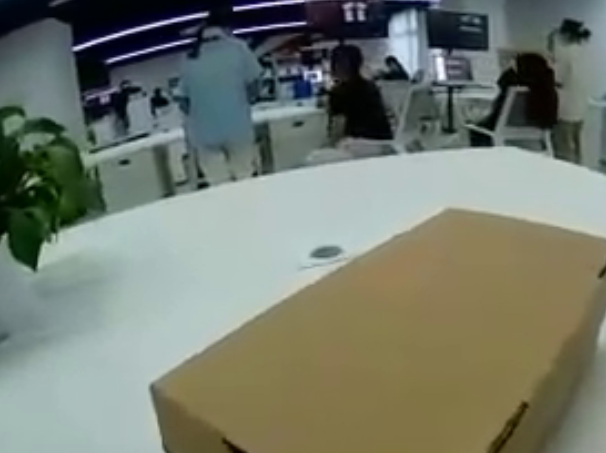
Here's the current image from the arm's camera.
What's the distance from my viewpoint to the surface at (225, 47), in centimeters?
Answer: It's about 264.1 cm away.
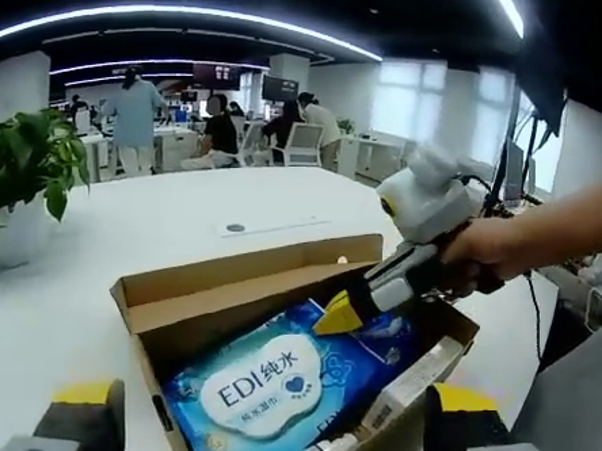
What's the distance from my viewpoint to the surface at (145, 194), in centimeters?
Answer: It's about 75.6 cm away.
